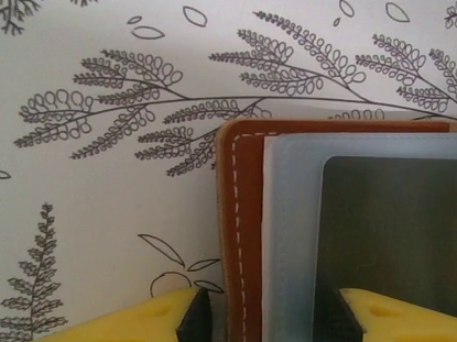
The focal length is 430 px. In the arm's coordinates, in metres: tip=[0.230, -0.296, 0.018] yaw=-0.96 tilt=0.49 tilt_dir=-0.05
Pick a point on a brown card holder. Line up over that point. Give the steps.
Brown card holder: pixel (240, 218)
Where the gripper would land: (273, 308)
Error right in the image ≈ -0.008 m
Error up in the image ≈ 0.022 m
Image right, in the arm's axes = (cos(yaw), sin(yaw)) = (cos(-0.96), sin(-0.96)) = (0.574, -0.819)
Image up, in the arm's axes = (-sin(yaw), cos(yaw)) = (0.819, 0.574)
Move = error right × image right + error up × image up = -0.008 × (0.574, -0.819) + 0.022 × (0.819, 0.574) = (0.013, 0.019) m
New position = tip + move = (0.230, -0.296) + (0.013, 0.019) = (0.243, -0.277) m
Length of the move = √(0.013² + 0.019²) = 0.023 m
Lined up already (within 0.02 m)? 0.023 ≥ 0.02, so no
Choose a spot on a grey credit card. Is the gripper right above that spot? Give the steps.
Grey credit card: pixel (404, 218)
Where the gripper would land: (273, 308)
Error right in the image ≈ 0.029 m
Error up in the image ≈ 0.019 m
Image right, in the arm's axes = (cos(yaw), sin(yaw)) = (cos(-0.96), sin(-0.96)) = (0.574, -0.819)
Image up, in the arm's axes = (-sin(yaw), cos(yaw)) = (0.819, 0.574)
Move = error right × image right + error up × image up = 0.029 × (0.574, -0.819) + 0.019 × (0.819, 0.574) = (0.032, -0.013) m
New position = tip + move = (0.230, -0.296) + (0.032, -0.013) = (0.262, -0.309) m
Length of the move = √(0.032² + (-0.013)²) = 0.035 m
Lined up (within 0.02 m)? 0.035 ≥ 0.02, so no
